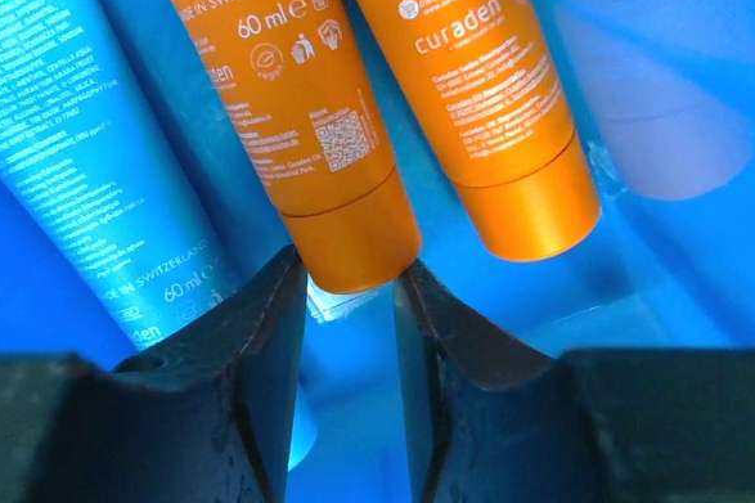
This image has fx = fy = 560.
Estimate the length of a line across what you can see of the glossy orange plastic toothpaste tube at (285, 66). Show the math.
Physical size: about 2.9 cm
Endpoints: (222, 98), (351, 33)
Size in the image = sqrt((351 - 222)^2 + (98 - 33)^2) = 144 px
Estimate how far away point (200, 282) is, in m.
0.14
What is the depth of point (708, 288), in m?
0.16
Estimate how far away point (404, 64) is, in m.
0.11
